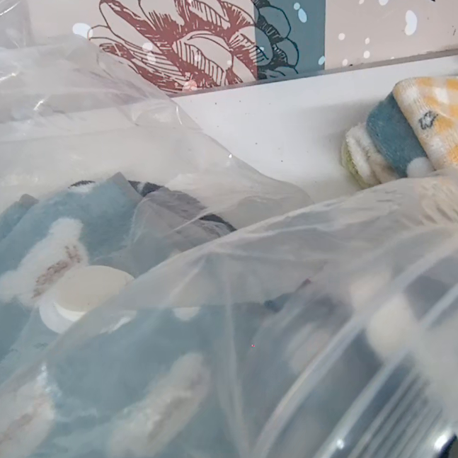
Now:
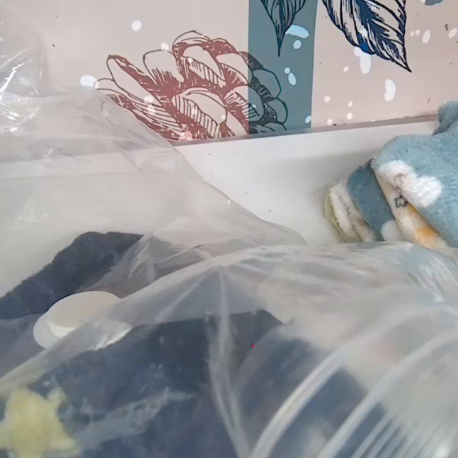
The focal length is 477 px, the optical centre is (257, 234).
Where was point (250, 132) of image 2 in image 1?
[259, 77]
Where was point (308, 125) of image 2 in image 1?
[321, 67]
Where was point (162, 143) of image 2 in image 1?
[158, 94]
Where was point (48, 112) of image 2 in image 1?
[35, 65]
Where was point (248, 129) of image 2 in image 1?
[256, 74]
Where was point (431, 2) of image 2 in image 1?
out of view
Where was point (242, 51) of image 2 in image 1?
out of view
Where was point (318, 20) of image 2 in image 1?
out of view
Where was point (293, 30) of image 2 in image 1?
out of view
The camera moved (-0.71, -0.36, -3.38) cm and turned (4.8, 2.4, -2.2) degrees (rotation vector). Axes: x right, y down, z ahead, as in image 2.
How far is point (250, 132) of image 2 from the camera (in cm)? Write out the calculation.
In image 1: (259, 77)
Lens distortion: small, but non-square pixels can throw off triangulation
Depth ≈ 64.3 cm
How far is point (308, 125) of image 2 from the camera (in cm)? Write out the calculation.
In image 1: (321, 67)
Lens distortion: small, but non-square pixels can throw off triangulation
Depth ≈ 66.1 cm
